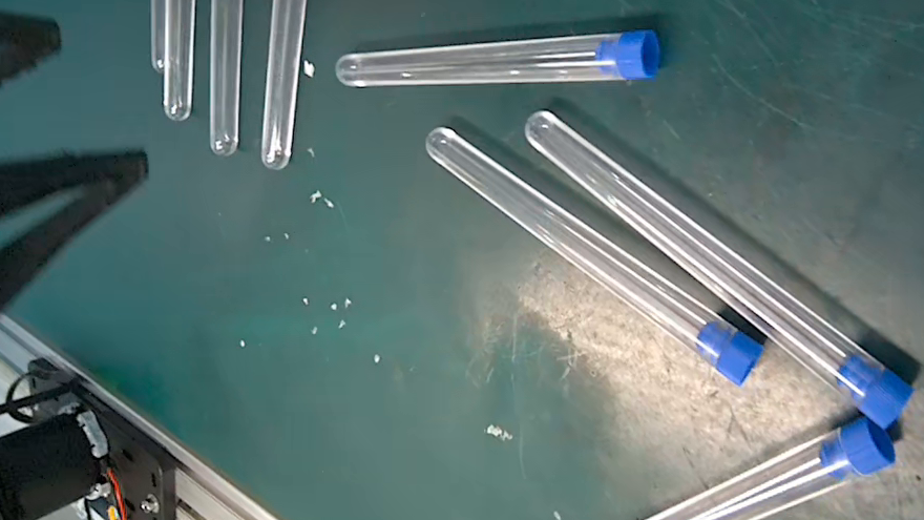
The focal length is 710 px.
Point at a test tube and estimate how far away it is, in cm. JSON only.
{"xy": [730, 349], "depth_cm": 24.2}
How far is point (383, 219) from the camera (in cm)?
34.1
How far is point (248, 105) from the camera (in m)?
0.382
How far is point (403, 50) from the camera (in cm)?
31.6
